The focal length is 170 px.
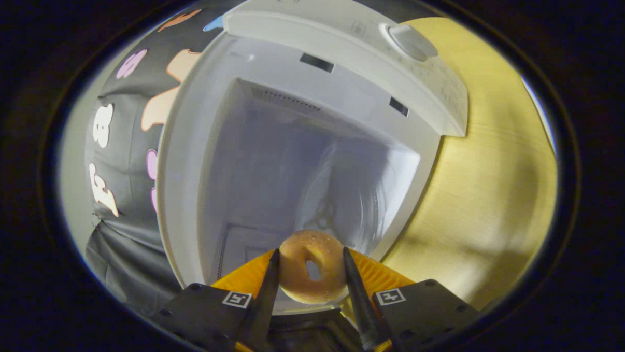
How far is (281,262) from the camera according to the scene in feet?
0.374

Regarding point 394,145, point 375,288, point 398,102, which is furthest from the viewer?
point 394,145

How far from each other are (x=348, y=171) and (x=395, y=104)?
0.150m

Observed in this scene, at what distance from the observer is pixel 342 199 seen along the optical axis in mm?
248

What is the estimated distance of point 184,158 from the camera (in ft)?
0.266

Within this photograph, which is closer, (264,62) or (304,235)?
(264,62)

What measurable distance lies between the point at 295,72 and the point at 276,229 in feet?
1.197

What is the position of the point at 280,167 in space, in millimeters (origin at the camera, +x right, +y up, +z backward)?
(-67, 21, -343)

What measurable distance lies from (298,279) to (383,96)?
17.3 cm

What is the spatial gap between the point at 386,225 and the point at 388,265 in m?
0.086

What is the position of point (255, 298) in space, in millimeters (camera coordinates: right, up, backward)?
(-30, -74, -61)

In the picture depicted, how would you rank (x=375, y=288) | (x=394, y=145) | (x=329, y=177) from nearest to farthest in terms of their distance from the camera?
(x=375, y=288) < (x=394, y=145) < (x=329, y=177)

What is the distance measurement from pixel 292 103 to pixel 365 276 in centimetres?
15.1

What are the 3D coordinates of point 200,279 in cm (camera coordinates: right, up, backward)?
(-11.2, -11.6, -10.5)

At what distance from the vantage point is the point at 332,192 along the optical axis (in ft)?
0.910

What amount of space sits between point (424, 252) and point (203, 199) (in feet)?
0.775

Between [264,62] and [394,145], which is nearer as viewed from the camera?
[264,62]

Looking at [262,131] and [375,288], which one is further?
[262,131]

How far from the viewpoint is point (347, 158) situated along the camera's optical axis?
0.260m

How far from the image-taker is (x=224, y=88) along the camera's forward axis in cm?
7.7

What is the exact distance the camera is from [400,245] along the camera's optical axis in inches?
7.18

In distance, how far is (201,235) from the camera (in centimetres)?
10.4

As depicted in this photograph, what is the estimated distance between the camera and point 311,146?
34.6cm
